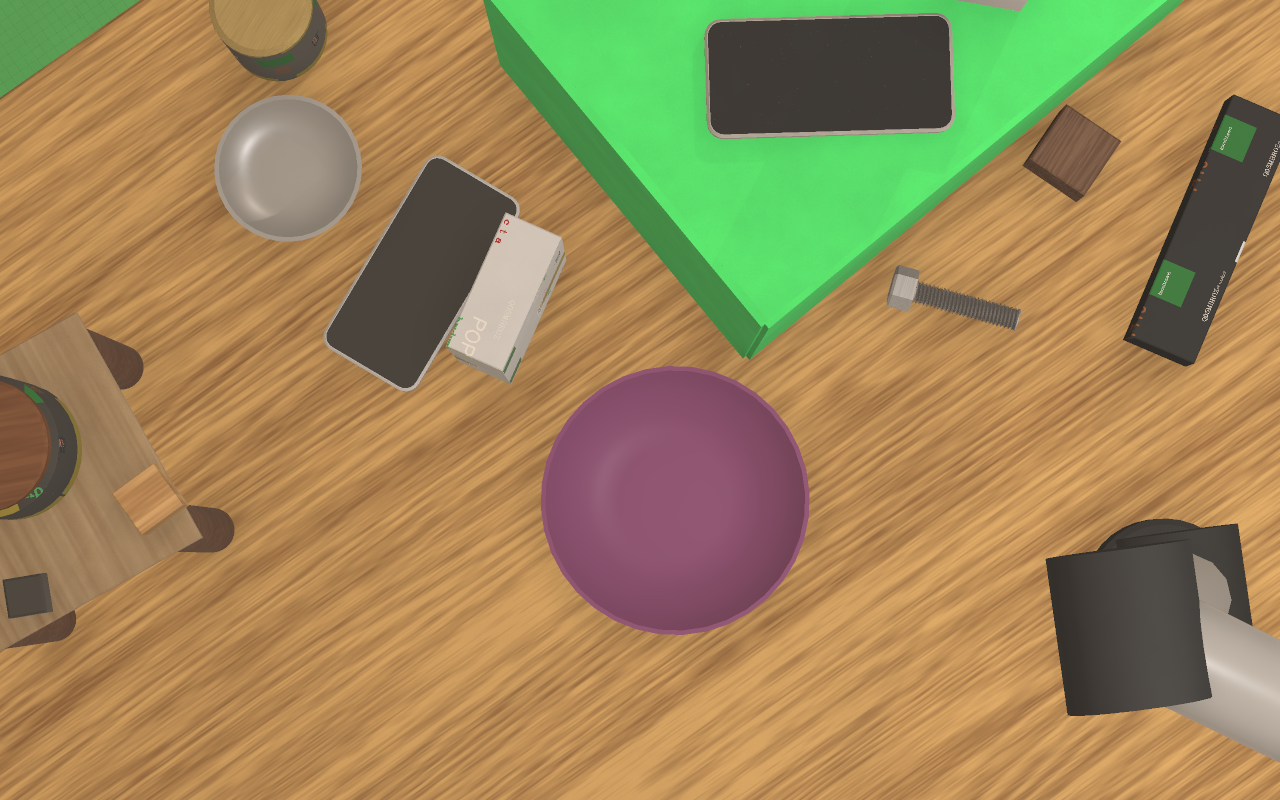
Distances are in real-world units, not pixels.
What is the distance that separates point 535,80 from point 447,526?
13.09 inches

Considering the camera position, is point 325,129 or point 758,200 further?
point 325,129

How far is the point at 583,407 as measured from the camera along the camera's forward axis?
2.268 meters

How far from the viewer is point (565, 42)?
1998 millimetres

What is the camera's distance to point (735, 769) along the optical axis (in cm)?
229.5

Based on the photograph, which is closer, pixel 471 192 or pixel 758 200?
pixel 758 200

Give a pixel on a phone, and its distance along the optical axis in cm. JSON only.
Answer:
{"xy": [829, 76], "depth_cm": 199.0}

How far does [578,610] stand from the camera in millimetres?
2300

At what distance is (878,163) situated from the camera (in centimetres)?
199.6

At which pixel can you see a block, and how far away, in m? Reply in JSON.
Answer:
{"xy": [27, 595], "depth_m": 2.049}

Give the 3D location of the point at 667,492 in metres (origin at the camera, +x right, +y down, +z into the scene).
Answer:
(0.018, 0.062, 2.299)

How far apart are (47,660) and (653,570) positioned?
409 mm

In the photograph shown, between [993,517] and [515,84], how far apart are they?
43.3cm

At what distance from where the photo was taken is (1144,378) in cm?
230.8

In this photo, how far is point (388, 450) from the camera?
7.559 feet

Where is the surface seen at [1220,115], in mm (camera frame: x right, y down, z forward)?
(389, -191, 2302)

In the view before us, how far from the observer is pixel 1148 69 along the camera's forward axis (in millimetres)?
2318

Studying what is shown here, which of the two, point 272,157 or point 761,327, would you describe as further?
point 272,157

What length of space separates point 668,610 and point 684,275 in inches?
8.91
